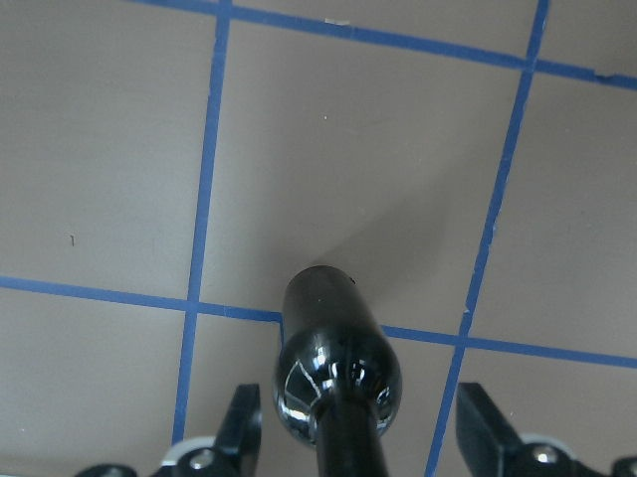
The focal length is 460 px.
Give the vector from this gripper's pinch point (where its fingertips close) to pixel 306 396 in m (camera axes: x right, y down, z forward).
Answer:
(-0.020, 0.023, 0.075)

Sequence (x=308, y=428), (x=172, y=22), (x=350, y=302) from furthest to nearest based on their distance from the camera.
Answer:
(x=172, y=22)
(x=350, y=302)
(x=308, y=428)

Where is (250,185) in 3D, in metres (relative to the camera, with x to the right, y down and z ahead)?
(-0.060, -0.043, 0.380)

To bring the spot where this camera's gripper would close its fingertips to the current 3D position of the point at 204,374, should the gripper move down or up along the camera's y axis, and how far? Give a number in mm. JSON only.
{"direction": "down", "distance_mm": 64}

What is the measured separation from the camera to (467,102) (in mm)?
373

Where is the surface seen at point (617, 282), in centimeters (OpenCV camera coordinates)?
(26.5, 4.0, 41.2)

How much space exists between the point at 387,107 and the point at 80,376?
1.164ft

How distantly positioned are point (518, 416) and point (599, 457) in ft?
0.327

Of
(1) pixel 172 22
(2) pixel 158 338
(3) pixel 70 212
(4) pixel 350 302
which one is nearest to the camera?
(4) pixel 350 302

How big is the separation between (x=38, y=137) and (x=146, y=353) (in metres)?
0.200

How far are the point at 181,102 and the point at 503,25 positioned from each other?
0.260 metres

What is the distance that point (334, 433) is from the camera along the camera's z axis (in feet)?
0.671

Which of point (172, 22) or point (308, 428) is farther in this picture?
point (172, 22)

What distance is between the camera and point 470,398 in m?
0.141

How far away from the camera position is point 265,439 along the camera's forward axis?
1.413 feet

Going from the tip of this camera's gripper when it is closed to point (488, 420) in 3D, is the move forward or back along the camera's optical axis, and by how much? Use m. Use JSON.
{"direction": "back", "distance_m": 0.034}

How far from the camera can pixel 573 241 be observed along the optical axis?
40.2 cm

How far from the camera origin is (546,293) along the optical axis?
16.19 inches

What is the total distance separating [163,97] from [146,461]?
33.0cm

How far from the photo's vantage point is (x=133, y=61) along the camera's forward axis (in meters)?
0.355

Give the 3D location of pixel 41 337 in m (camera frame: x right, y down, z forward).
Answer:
(-0.246, 0.087, 0.400)

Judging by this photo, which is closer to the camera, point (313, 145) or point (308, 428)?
point (308, 428)

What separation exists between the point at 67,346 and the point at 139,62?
250 millimetres

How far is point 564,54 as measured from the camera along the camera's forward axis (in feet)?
1.207

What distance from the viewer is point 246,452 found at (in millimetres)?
126

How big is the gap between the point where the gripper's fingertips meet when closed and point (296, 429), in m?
0.094

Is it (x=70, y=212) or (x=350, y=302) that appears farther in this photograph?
(x=70, y=212)
